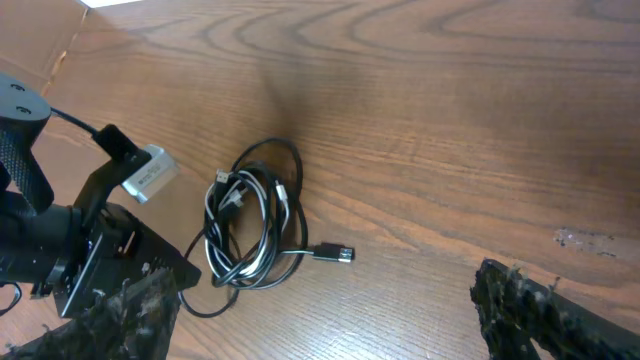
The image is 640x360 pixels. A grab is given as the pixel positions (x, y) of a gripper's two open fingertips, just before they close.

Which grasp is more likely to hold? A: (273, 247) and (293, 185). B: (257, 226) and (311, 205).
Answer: B

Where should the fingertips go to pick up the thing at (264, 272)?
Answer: [[255, 212], [303, 185]]

